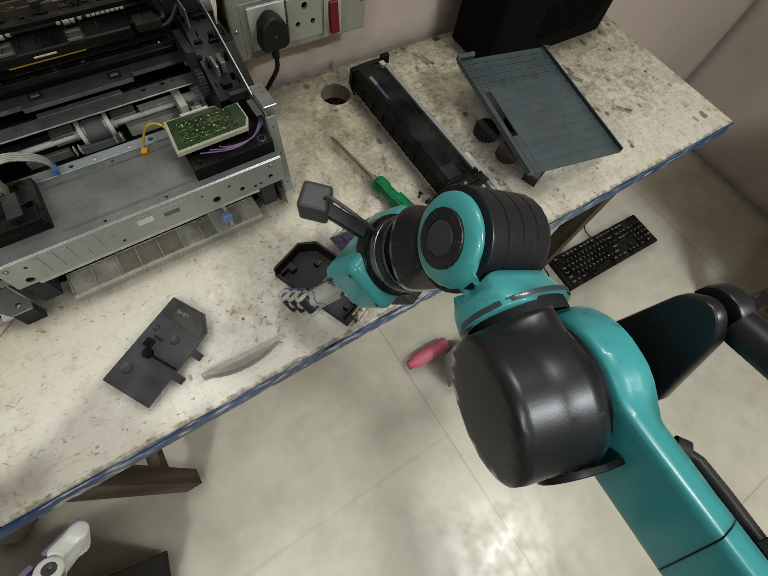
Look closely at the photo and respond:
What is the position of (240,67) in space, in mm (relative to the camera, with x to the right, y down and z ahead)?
(-158, -243, 451)

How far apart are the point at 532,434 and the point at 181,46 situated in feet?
1.614

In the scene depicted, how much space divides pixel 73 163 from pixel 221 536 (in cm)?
94.6

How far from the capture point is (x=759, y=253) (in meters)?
1.561

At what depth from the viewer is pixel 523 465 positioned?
0.188 m

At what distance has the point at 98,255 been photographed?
41.9 centimetres

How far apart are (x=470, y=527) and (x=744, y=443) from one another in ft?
2.944

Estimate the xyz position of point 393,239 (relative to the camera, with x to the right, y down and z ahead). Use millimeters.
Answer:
(7, -35, 298)

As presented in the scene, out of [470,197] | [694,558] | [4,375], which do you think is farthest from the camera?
[4,375]

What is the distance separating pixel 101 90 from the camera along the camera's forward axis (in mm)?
432

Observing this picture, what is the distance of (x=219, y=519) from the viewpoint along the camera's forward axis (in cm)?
102.0

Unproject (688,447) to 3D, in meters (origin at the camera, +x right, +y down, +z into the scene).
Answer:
(0.141, 0.074, 0.189)

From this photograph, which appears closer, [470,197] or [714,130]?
[470,197]

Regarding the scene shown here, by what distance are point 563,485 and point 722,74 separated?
1627mm

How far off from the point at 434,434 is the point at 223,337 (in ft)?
2.793

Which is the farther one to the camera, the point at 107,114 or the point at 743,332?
the point at 107,114

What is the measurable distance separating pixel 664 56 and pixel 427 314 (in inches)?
45.98

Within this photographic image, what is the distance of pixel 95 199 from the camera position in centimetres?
40.7

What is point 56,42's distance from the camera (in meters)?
0.373

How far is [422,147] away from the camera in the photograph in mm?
550

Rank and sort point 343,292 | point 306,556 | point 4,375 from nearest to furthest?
point 343,292
point 4,375
point 306,556

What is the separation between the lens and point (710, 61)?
156.8 cm
